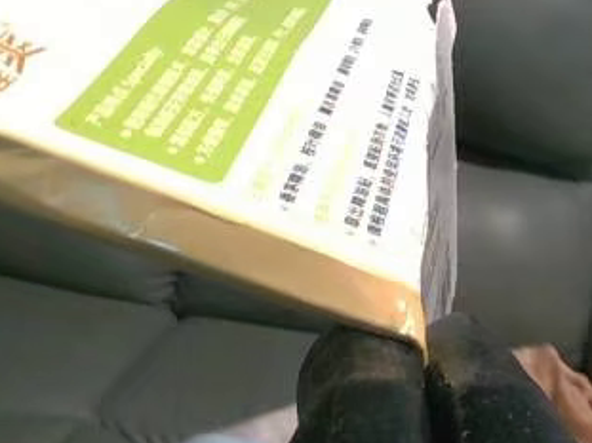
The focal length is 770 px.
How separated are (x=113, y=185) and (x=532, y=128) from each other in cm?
86.2

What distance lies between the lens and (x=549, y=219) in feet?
2.936

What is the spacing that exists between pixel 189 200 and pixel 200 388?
0.741 metres

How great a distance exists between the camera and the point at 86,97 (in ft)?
0.324

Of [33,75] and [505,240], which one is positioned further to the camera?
[505,240]

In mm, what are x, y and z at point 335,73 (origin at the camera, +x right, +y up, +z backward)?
(7, 25, -133)

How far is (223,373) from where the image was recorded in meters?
0.828

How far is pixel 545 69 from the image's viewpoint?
0.875m

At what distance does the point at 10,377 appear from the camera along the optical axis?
0.793 metres

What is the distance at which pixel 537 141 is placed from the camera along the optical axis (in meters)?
0.897

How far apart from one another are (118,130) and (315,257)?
0.028 m

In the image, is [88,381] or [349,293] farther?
[88,381]

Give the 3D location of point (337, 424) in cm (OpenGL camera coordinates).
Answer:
(0.4, -1.8, -6.6)

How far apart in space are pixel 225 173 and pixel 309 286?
1.7 centimetres

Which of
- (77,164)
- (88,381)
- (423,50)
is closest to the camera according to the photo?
(77,164)

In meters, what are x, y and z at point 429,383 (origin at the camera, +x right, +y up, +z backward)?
(0.014, -0.017, -0.079)

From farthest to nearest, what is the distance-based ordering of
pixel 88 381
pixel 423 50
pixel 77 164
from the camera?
pixel 88 381 → pixel 423 50 → pixel 77 164

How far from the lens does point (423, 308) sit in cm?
9.0

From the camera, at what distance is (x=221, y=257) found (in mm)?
90

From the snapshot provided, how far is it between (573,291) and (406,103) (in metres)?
0.821

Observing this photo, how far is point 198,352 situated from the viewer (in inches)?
33.93

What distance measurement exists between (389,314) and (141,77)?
4.8 centimetres
